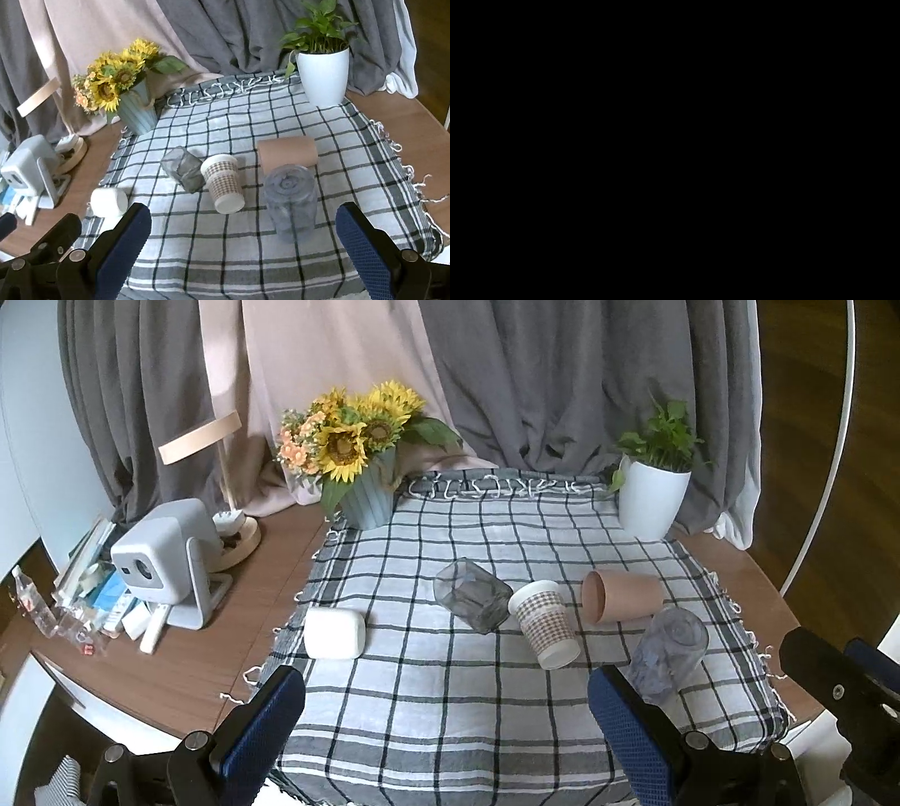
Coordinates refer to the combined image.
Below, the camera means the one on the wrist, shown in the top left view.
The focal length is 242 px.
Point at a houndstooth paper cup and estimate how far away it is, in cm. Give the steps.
Position in the image: (225, 182)
Edges: (216, 154), (227, 214)
Apparent size = sqrt((227 - 216)^2 + (214 - 154)^2) = 61 px
Actual size: about 11.0 cm
Depth = focal length * actual size / apparent size = 242 * 11.0 / 61 = 43.6 cm
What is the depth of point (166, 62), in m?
0.667
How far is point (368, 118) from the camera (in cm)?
53.6
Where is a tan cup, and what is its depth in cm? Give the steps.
Position in the image: (287, 152)
Edges: (258, 157), (316, 149)
Apparent size = sqrt((316 - 258)^2 + (157 - 149)^2) = 59 px
Actual size: about 10.9 cm
Depth = focal length * actual size / apparent size = 242 * 10.9 / 59 = 44.7 cm
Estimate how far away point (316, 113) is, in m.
0.594
